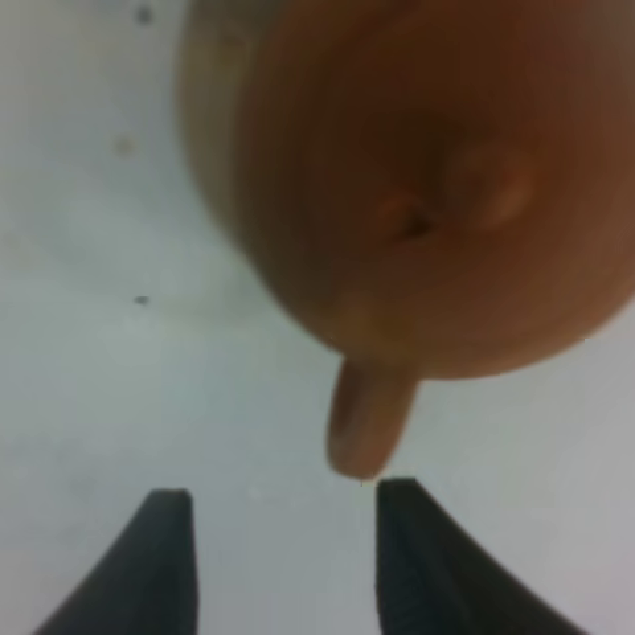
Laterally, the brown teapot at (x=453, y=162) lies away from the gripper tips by 34 millimeters to the right.
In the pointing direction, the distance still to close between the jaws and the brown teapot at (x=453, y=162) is 38 millimeters.
